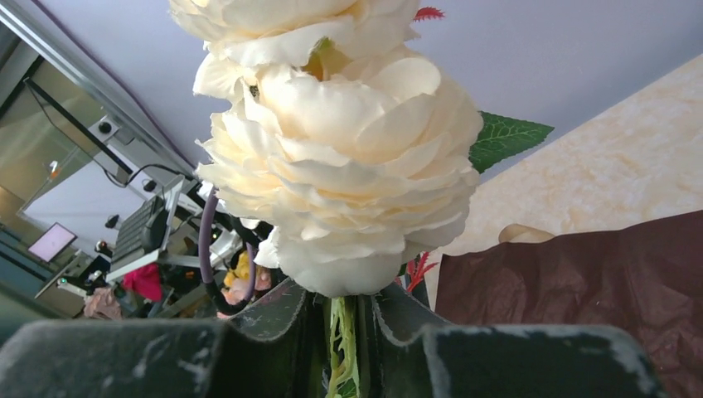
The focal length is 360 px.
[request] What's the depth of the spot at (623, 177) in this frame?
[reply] 0.536 metres
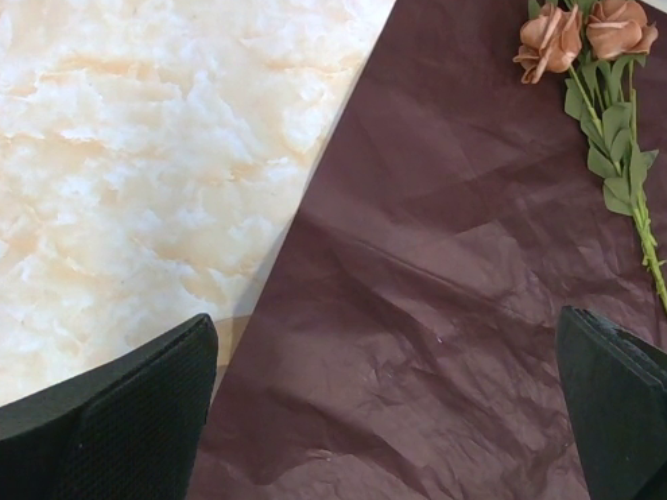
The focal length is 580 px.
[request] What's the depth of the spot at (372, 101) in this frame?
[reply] 0.375 metres
